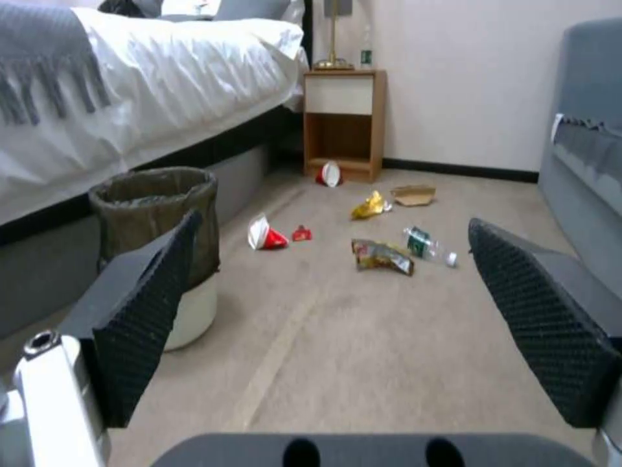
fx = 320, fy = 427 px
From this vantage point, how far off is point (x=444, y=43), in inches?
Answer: It's 60.9 inches away.
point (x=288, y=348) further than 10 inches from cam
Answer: Yes
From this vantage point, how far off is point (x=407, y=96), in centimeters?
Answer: Roughly 168.4 centimeters.
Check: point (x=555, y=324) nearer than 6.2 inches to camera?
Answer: Yes
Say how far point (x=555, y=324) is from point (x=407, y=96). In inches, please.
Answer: That's roughly 69.2 inches.
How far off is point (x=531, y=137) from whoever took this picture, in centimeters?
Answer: I'd say 152.7 centimeters.
